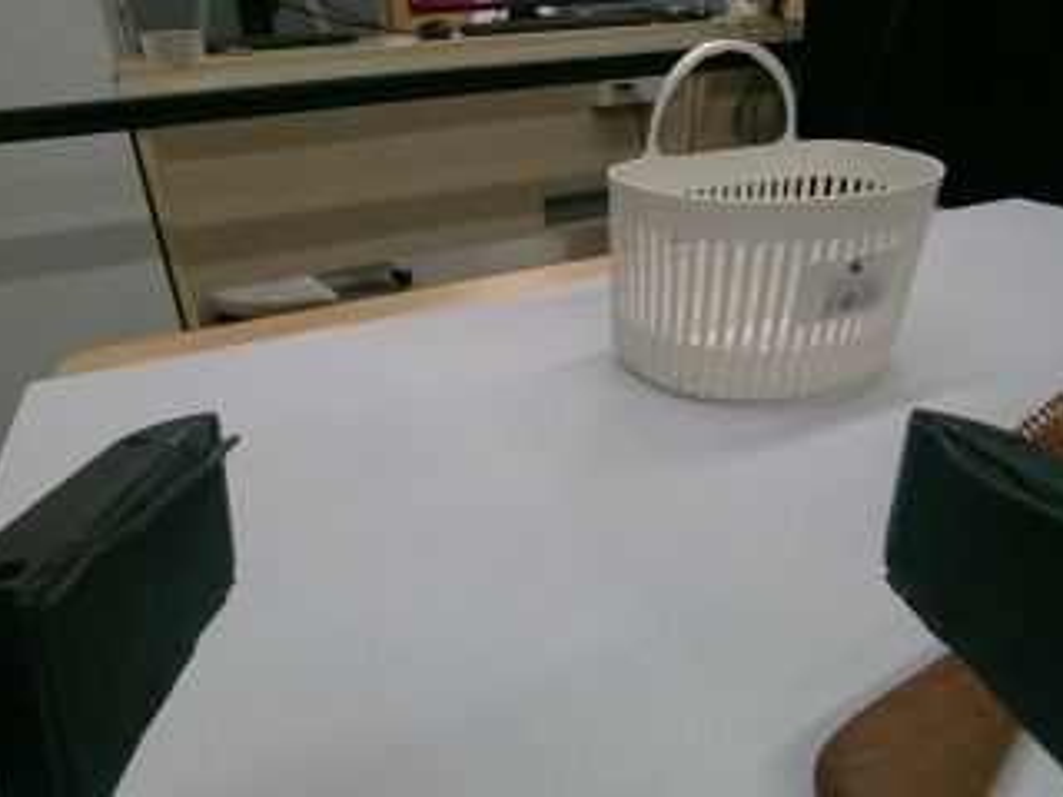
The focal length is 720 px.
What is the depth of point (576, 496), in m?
0.294
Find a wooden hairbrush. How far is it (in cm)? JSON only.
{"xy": [925, 742], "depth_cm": 18.1}
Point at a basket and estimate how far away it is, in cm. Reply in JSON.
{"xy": [765, 234], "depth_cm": 30.3}
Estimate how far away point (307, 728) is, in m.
0.204
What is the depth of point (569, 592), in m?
0.247
